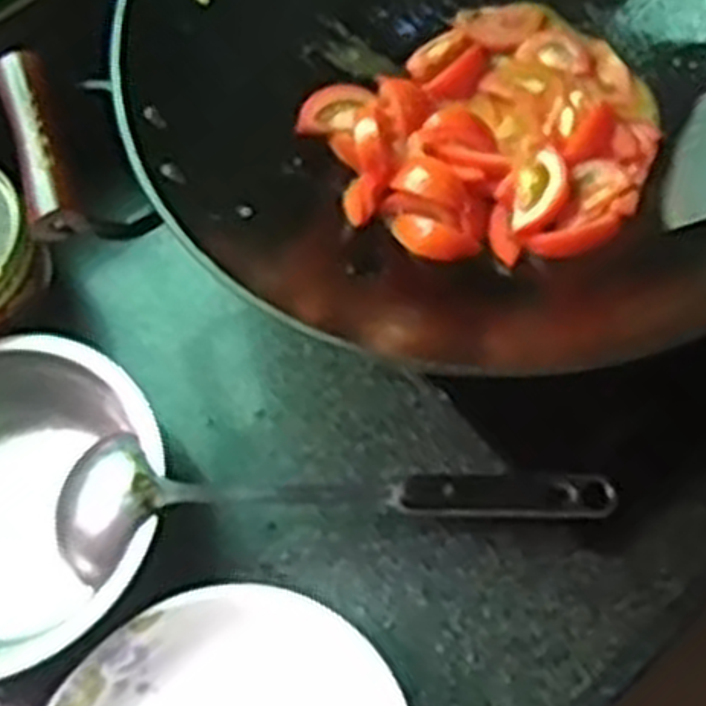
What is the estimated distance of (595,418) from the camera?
0.730 meters

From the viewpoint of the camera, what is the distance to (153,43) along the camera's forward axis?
28.06 inches

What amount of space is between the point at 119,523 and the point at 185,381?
0.121m

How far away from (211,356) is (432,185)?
0.654 ft

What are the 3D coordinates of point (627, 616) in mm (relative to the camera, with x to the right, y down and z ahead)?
(158, 149, 689)

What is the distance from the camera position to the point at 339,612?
72.0 centimetres

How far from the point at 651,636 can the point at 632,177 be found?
270mm

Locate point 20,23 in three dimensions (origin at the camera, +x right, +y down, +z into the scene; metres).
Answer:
(-0.212, -0.213, 0.776)

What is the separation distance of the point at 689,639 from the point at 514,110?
94.0 centimetres

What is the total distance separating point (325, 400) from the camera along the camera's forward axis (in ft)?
2.554

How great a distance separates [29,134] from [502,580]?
36.6cm

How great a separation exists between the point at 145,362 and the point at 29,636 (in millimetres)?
183

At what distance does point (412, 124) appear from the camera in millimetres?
758

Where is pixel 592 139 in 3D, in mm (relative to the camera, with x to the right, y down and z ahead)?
(149, -133, 721)

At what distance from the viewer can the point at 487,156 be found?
0.730m

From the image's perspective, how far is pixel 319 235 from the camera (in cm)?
71.3

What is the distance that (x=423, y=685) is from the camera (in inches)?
27.62

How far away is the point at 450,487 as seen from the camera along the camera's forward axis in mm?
709
